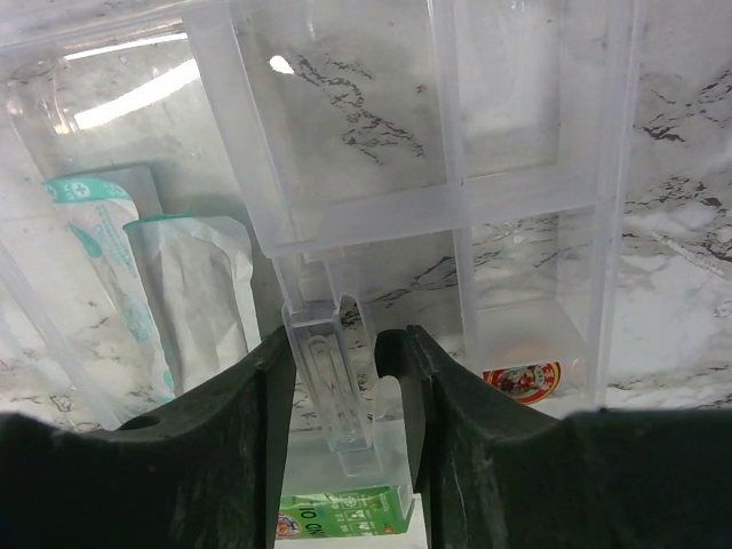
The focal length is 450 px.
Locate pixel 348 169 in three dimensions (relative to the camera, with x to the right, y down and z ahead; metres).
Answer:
(-0.006, -0.030, 0.125)

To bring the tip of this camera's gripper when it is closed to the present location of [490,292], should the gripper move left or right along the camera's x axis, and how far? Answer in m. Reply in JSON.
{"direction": "right", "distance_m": 0.046}

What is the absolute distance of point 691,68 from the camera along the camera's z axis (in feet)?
0.367

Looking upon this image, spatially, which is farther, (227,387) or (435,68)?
(435,68)

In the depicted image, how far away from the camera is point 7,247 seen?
0.138 meters

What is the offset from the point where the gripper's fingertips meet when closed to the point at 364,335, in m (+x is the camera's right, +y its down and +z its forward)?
(0.005, 0.002, 0.005)

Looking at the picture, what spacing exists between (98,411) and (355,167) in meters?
0.138

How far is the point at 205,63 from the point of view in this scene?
11.2 cm

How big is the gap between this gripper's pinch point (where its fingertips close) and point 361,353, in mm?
13

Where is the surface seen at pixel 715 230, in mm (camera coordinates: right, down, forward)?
(104, -14, 134)

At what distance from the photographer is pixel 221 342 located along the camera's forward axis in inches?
5.95

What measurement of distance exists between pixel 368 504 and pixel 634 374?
107 mm

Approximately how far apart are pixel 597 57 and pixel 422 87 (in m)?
0.044

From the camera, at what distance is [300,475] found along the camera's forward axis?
17.0cm

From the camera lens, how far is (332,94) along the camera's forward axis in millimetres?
116

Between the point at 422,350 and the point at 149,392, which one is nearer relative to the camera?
the point at 422,350

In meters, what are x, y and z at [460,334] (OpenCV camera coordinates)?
(0.031, 0.020, 0.153)

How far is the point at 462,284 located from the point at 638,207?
0.182 ft

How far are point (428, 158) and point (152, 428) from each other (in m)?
0.093

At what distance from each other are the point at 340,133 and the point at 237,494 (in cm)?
8.9

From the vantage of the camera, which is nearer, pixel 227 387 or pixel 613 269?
pixel 227 387

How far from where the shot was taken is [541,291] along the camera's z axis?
0.474 feet

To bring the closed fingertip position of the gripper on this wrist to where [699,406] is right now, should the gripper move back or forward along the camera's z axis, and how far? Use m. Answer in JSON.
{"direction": "forward", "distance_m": 0.020}

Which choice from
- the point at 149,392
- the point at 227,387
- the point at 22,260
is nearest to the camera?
the point at 227,387

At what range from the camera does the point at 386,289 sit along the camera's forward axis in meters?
0.144

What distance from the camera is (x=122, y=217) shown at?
0.132 metres

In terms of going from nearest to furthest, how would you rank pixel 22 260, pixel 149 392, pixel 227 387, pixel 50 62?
pixel 227 387 → pixel 50 62 → pixel 22 260 → pixel 149 392
